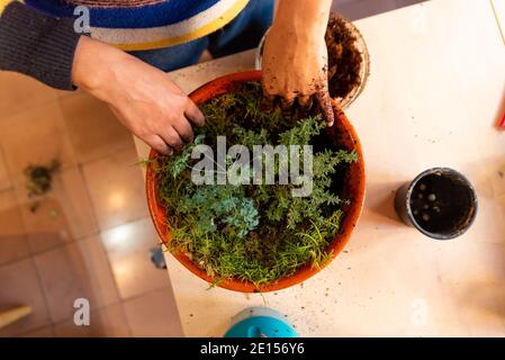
The photo places the black nursery pot at (438, 204) at a depth of 107.4 centimetres.
Of the two, the terracotta pot at (349, 190) and the spot at (414, 150), the one nearest the camera is the terracotta pot at (349, 190).
The spot at (453, 60) is at a depth of 112.0 centimetres.
Going straight from the black nursery pot at (438, 204) to the terracotta pot at (349, 190) covers 18.6 centimetres.
Relative to the camera, the spot at (470, 63) sits at a depth of 111.9 centimetres.
The spot at (340, 178) sits 98.4 centimetres from the camera.
